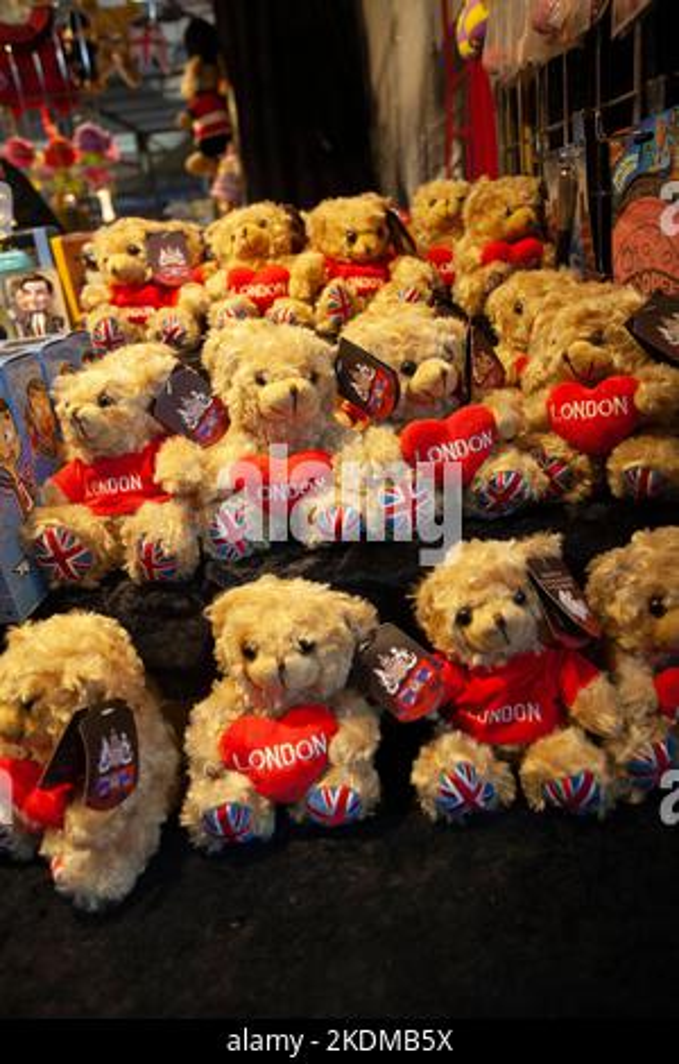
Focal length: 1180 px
Camera-wise, the surface at (x=410, y=906) or the surface at (x=218, y=573), which is closer?
surface at (x=410, y=906)
How far is the teddy bear at (x=508, y=691) from me, looking through this camera? (in inches)
28.9
What's the depth to the red heart cushion at (x=281, y=750)? (in inches)
28.4
Determine whether the red shirt with london text at (x=514, y=696) is positioned at a distance of less than 20 inches from the camera.
No.
Distance, the red heart cushion at (x=281, y=750) to the red shirt with london text at (x=514, y=696)? (in inches)
5.9
Does the surface at (x=523, y=605) sit beyond the 20 inches mark from the camera?
Yes.
